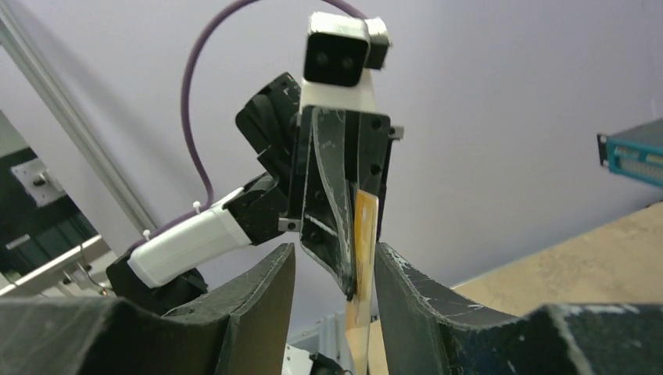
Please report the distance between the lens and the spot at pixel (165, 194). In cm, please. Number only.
71.2

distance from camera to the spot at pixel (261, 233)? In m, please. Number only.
0.362

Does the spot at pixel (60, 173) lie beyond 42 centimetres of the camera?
Yes

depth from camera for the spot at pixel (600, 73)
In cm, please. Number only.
64.6

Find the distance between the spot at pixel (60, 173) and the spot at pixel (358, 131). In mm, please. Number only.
964

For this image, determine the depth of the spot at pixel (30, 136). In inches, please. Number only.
32.9

